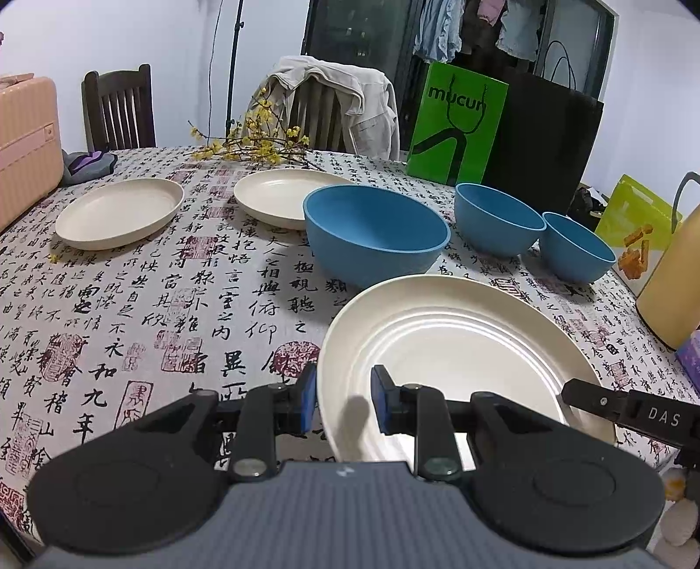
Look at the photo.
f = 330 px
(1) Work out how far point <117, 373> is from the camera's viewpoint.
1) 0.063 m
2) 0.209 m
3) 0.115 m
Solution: 2
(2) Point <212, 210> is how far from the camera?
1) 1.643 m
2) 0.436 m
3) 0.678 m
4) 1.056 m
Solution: 2
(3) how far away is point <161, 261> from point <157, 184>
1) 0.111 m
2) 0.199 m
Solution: 2
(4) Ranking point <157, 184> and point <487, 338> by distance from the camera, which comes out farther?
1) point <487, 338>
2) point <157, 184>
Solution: 2
